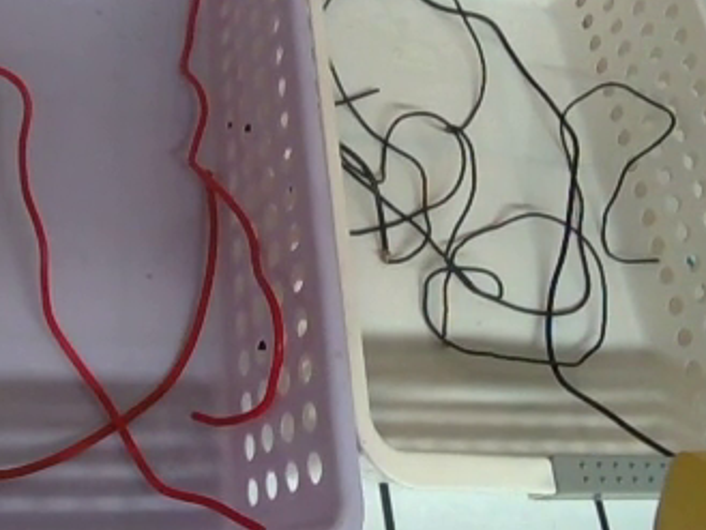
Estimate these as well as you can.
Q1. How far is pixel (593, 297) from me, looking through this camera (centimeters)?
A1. 41.9 cm

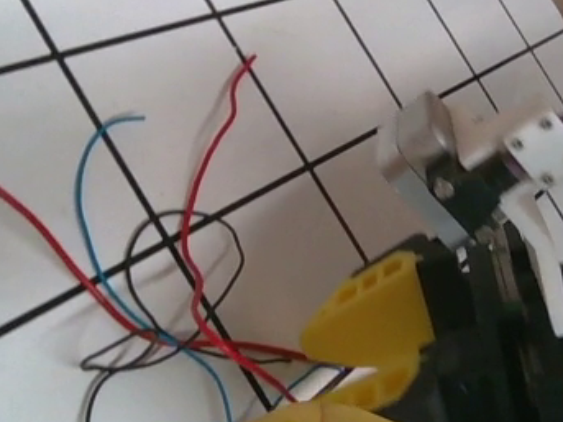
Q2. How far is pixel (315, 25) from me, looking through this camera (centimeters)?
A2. 40.8 cm

